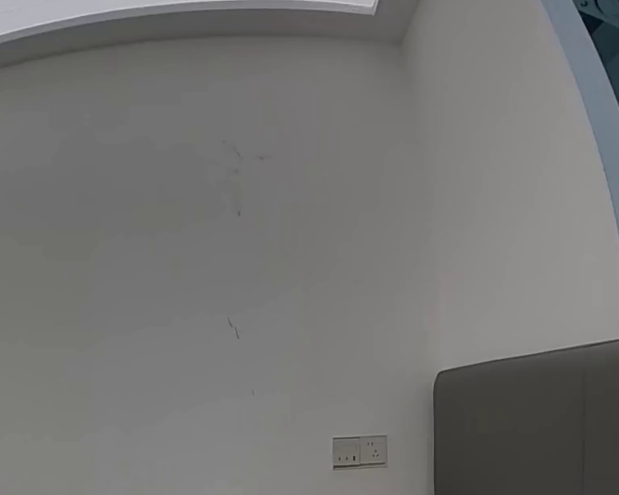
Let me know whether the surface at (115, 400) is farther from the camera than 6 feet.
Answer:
No
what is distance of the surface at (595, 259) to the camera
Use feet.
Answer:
2.6
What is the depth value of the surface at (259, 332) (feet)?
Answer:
4.6
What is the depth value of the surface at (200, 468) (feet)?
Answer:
4.1
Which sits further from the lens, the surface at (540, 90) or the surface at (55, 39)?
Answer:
surface at (55, 39)
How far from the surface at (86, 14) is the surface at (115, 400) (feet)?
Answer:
5.0
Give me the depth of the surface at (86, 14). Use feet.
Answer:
5.3
